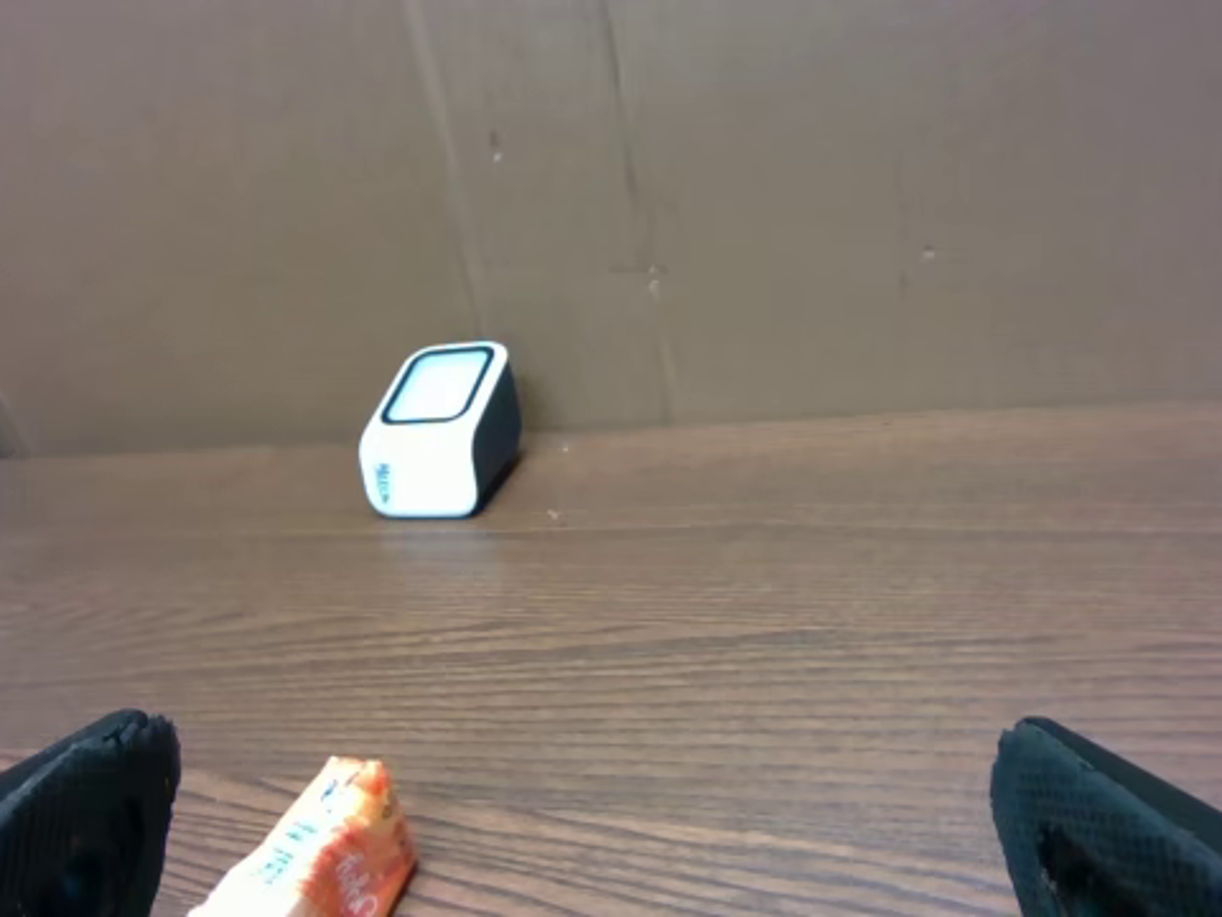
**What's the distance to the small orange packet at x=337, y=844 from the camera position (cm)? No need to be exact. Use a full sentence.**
The small orange packet at x=337, y=844 lies at roughly 27cm from the camera.

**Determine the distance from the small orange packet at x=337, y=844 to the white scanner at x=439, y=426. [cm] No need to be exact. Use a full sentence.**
The distance separating the small orange packet at x=337, y=844 and the white scanner at x=439, y=426 is roughly 33cm.

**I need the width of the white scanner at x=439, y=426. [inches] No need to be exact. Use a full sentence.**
The white scanner at x=439, y=426 is approximately 4in in width.

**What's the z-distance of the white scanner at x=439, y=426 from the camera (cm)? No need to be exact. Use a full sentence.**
The white scanner at x=439, y=426 has a depth from the camera of 56cm.

